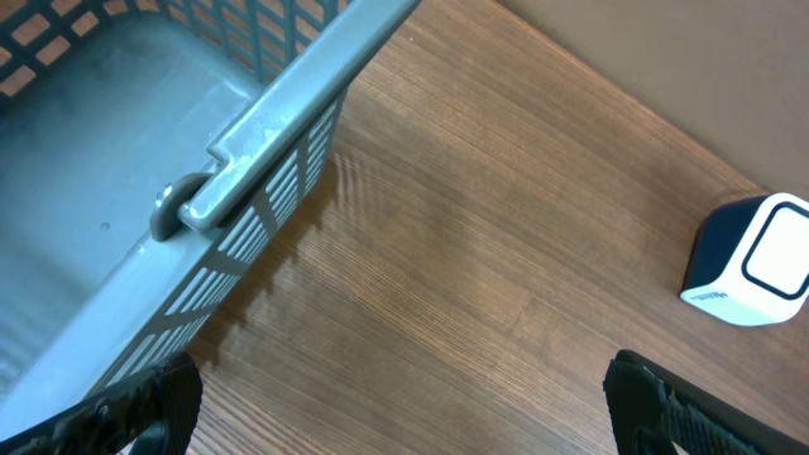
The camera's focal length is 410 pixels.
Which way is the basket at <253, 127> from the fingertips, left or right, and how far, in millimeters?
left: 41 mm
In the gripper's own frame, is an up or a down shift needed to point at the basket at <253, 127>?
up
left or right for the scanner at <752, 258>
right
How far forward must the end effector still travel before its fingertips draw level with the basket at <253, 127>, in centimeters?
4.3 cm
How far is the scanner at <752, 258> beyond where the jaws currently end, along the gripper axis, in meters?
0.269 m
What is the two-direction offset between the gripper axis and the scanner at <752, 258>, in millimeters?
right: 336 mm, down: 126 mm
